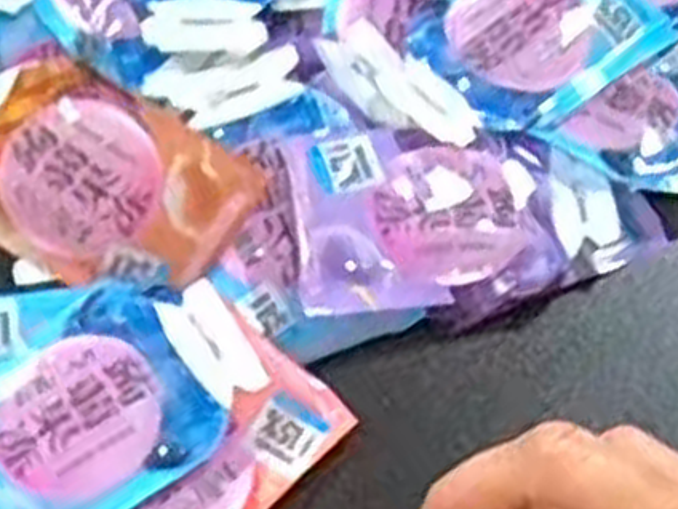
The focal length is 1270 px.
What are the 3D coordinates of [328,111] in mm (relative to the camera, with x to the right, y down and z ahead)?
(-2, -35, 320)

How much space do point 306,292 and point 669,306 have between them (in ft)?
3.252

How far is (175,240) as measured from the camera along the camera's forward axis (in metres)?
0.310

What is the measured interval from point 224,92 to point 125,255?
48 mm

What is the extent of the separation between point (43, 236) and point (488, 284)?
107mm

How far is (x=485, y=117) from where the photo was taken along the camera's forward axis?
0.315m

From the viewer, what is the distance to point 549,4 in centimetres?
33.2

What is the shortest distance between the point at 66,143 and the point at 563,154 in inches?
4.76

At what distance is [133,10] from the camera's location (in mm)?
328

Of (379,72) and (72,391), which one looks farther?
(379,72)

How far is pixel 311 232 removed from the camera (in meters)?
0.304

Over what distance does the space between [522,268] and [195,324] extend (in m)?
0.078

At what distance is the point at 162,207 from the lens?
310 millimetres

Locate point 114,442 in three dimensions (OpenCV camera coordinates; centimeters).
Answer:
(-5.0, 4.2, 28.8)

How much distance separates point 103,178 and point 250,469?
0.079 metres

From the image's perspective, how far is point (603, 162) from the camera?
12.31 inches

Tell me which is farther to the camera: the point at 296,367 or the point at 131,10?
the point at 131,10

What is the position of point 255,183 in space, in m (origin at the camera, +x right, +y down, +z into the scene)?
(-0.020, -0.017, 0.311)

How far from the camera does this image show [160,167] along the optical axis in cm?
31.2

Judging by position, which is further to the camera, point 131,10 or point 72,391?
point 131,10

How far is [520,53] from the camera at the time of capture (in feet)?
1.067
